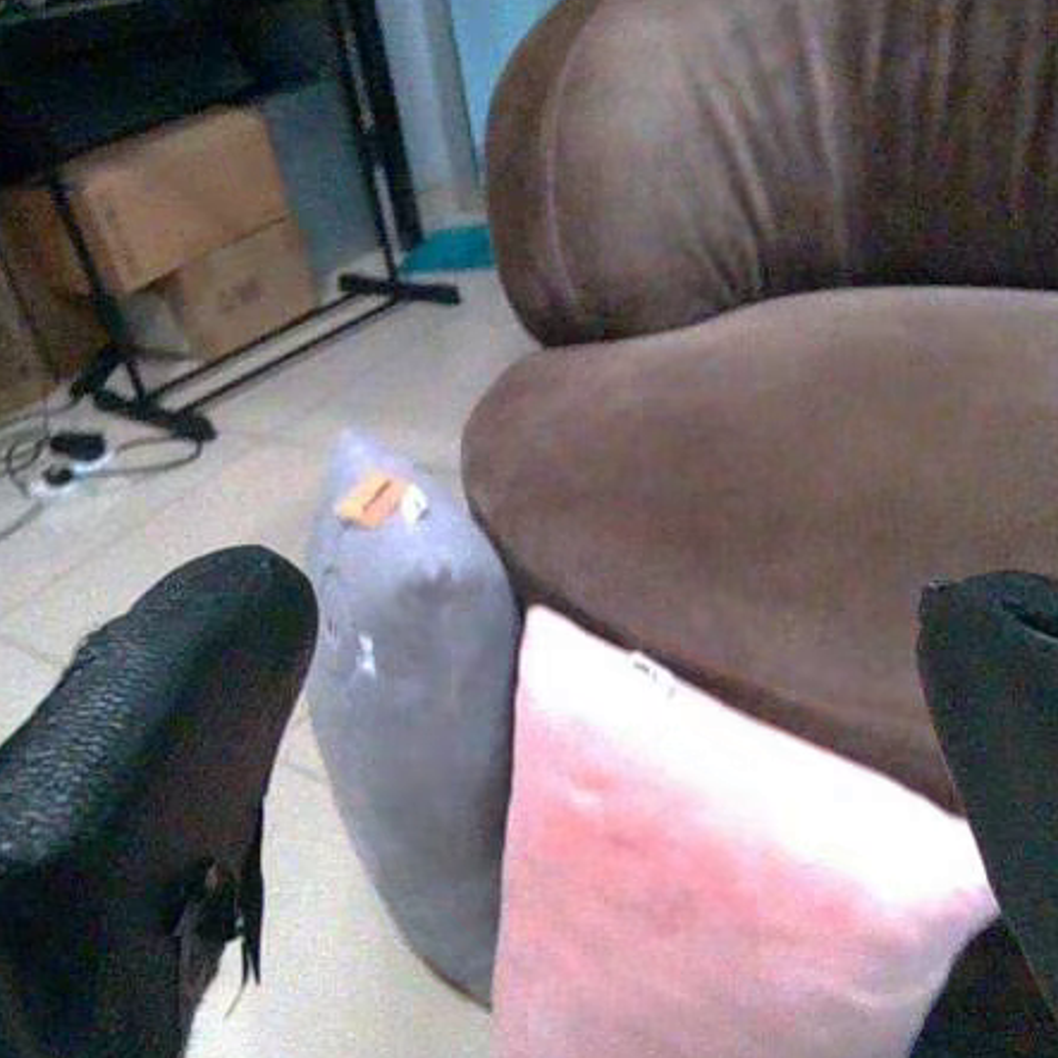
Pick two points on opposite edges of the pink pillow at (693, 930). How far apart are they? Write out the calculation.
Physical size ≈ 23.3 cm
Edges: (507, 838), (913, 1040)
Size in pixels = √((913 − 507)² + (1040 − 838)²) = 453 px
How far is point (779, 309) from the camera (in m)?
0.836
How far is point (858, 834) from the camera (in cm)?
43.5
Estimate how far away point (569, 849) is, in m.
0.520
